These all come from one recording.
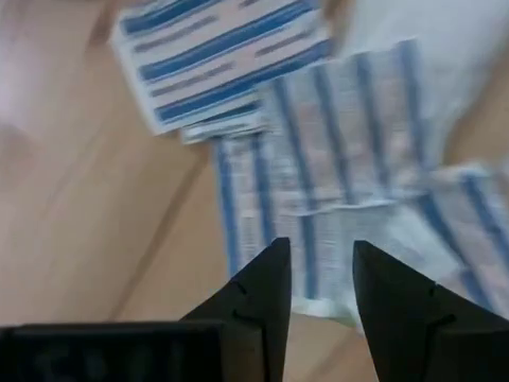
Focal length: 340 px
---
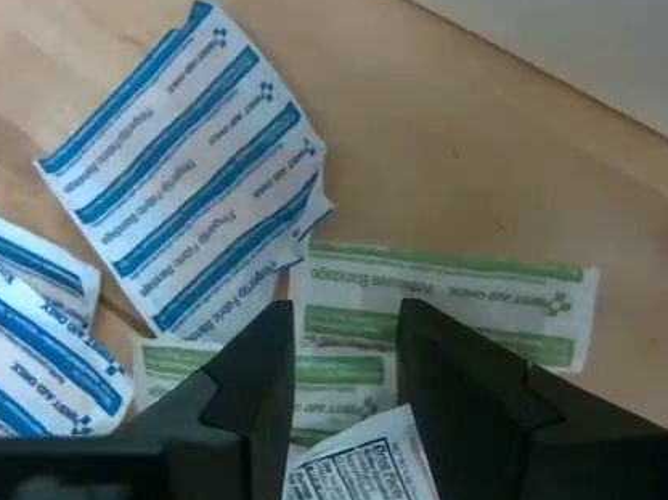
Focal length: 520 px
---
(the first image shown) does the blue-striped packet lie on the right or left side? right
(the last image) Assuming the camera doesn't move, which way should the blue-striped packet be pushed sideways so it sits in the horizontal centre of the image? right
